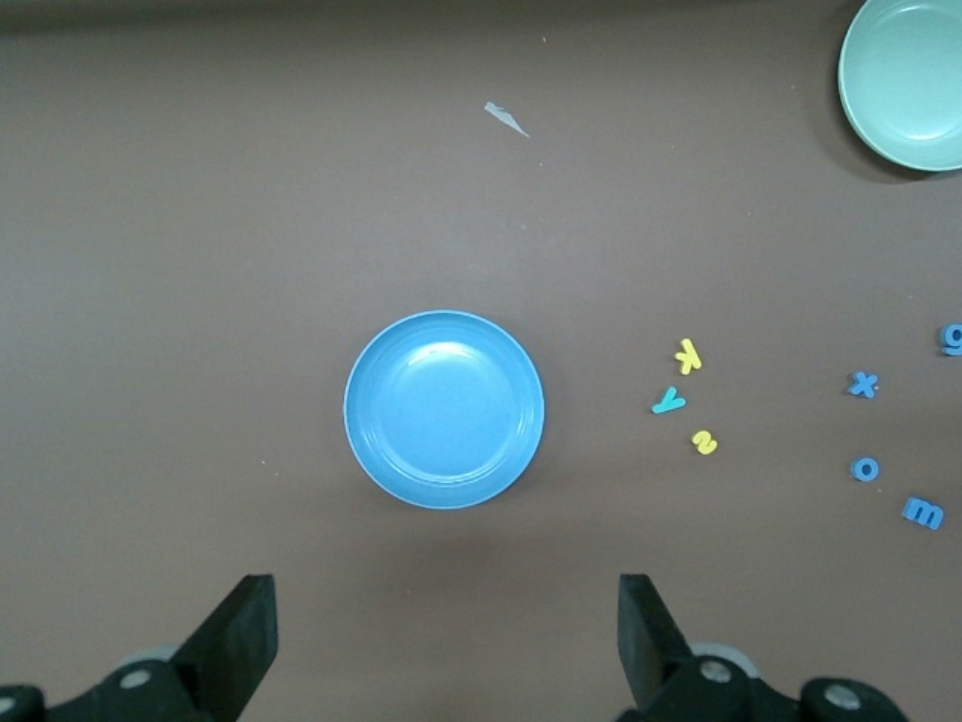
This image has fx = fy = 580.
[request] Is the blue plate at (442, 397) inside 0.19 m of the manipulator's finger tips? (yes/no)
[reply] no
